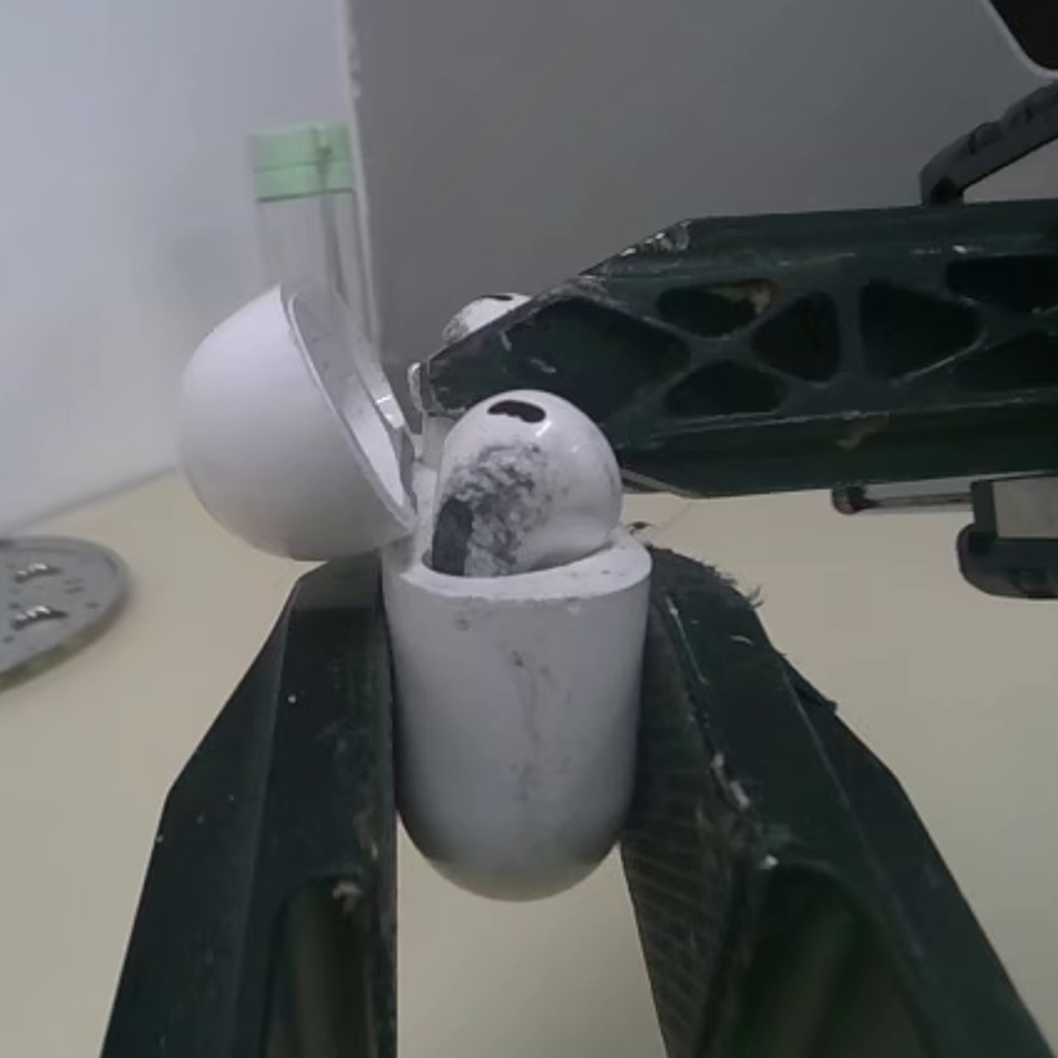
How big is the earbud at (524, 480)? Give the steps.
Actual size ≈ 1.4 cm
Opposite edges: (524, 391), (524, 572)
Size in pixels = 572 - 391 = 181 px
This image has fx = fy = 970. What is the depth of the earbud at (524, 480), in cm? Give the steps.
Depth = focal length × actual size / size in pixels = 970 × 1.4 / 181 = 7.5 cm
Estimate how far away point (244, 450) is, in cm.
7.3
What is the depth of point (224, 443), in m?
0.074
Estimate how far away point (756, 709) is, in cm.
6.5
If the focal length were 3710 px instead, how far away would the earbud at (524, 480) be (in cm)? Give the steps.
Depth = focal length × actual size / size in pixels = 3710 × 1.4 / 181 = 28.7 cm
